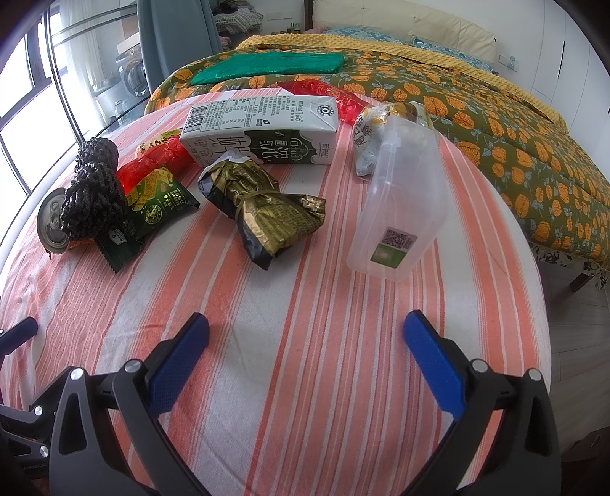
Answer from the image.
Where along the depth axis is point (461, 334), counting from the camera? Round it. It's roughly 10 cm from the lens.
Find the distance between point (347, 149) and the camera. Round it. Maybe 20 cm.
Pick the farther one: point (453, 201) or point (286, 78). The more distant is point (286, 78).
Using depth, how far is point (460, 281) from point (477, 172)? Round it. Close to 15 cm.
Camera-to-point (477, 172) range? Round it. I'd say 19 cm.
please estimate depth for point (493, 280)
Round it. Close to 12 cm.
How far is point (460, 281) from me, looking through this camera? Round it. The camera is 12 cm from point (460, 281).
